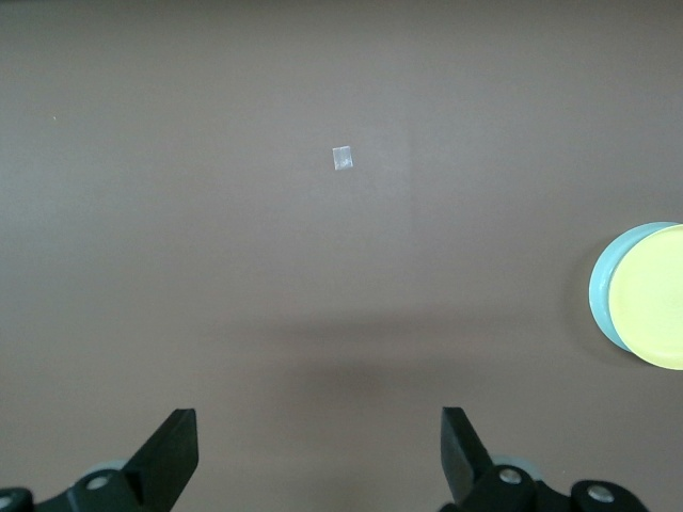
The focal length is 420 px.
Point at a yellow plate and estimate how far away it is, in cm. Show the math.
Pixel: (656, 305)
Edge pixels: (645, 238), (645, 360)
Size in the image = 360 − 238 = 122 px
Actual size ≈ 15.3 cm
Distance = focal length × actual size ÷ size in the image = 420 × 15.3 ÷ 122 = 52.7 cm
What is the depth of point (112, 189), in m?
0.59
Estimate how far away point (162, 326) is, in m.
0.61
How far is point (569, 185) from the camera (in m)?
0.54
